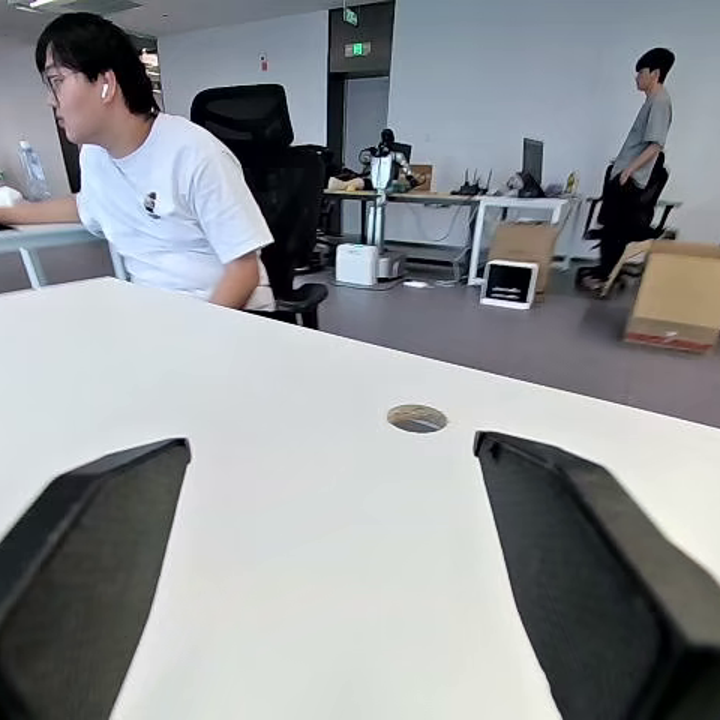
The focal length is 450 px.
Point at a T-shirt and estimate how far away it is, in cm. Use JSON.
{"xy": [174, 209], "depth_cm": 97.4}
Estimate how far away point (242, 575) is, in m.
0.221
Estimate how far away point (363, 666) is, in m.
0.182
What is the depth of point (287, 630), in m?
0.195
